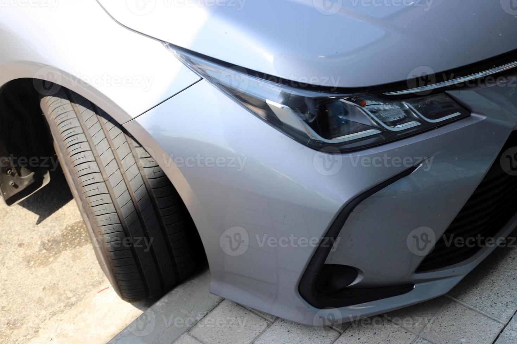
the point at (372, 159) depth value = 1.474 m
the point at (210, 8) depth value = 1.515 m
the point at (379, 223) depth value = 1.521 m
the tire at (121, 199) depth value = 1.683 m
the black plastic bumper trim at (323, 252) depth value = 1.533 m
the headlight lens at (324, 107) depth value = 1.470 m
